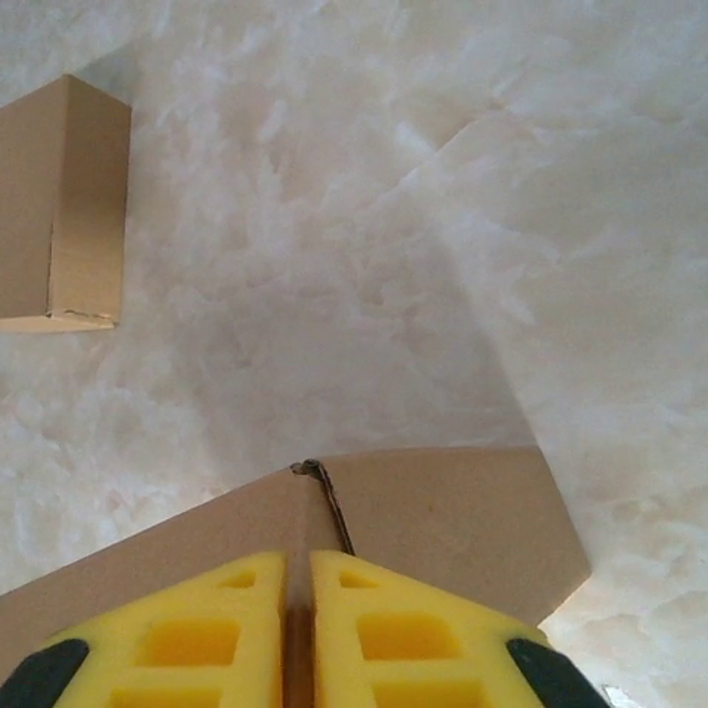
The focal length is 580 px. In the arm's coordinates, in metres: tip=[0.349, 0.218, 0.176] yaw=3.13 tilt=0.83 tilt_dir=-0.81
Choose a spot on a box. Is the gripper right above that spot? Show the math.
Box: at (42, 165)
Spot straight below the gripper: (386, 548)
Offset right in the image ≈ -0.286 m
Offset up in the image ≈ 0.190 m
Image right, in the arm's axes = (cos(yaw), sin(yaw)) = (cos(3.13), sin(3.13)) = (-1.000, 0.012)
Image up, in the arm's axes = (-sin(yaw), cos(yaw)) = (-0.012, -1.000)
Move = offset right × image right + offset up × image up = -0.286 × (-1.000, 0.012) + 0.190 × (-0.012, -1.000) = (0.284, -0.193) m
Target = tip + move = (0.349, 0.218) + (0.284, -0.193) = (0.633, 0.025) m
Distance to move = √(0.284² + (-0.193)²) = 0.343 m
Lined up (within 0.02 m)? 0.343 ≥ 0.02, so no
